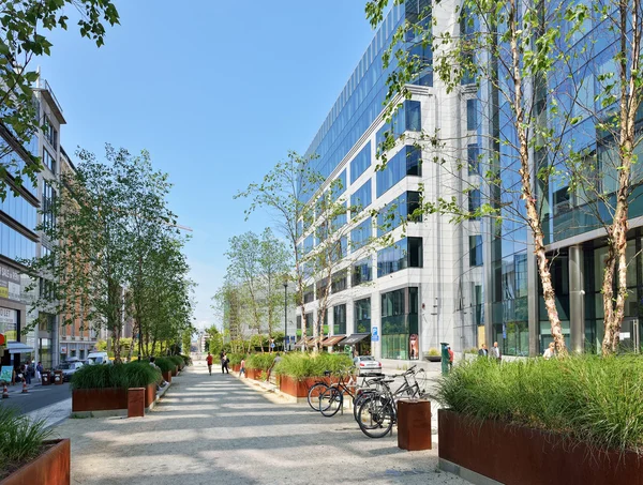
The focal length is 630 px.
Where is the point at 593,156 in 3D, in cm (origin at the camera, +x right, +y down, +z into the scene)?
(486, -153, 1123)

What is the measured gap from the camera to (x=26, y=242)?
2114 inches

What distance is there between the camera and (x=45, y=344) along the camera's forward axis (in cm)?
6412

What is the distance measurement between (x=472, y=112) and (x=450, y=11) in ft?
40.3

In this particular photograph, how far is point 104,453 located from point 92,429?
378cm

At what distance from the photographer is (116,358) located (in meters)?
22.1

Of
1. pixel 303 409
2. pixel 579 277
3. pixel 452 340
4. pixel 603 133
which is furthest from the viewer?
pixel 452 340

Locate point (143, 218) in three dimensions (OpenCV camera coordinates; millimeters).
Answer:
(-7185, -949, 25250)

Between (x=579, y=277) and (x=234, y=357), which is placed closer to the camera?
(x=579, y=277)

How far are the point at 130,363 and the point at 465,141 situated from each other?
3511cm

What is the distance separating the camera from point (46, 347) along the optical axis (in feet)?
212

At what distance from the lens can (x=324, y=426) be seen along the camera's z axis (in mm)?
14430

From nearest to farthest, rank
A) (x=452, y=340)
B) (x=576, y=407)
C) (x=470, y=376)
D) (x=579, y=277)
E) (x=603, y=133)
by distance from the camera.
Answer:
(x=576, y=407) < (x=470, y=376) < (x=603, y=133) < (x=579, y=277) < (x=452, y=340)

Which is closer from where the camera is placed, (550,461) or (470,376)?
(550,461)

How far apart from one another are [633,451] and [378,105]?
51.6 metres

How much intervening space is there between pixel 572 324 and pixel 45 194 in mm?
50266

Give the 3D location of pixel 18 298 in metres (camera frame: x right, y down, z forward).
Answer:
(-25.26, 4.65, 52.31)

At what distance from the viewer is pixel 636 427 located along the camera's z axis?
221 inches

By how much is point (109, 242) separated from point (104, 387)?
6.85 m

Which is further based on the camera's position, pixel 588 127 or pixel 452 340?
pixel 452 340

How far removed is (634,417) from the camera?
18.6 feet

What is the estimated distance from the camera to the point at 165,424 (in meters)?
15.6

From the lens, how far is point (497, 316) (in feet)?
132
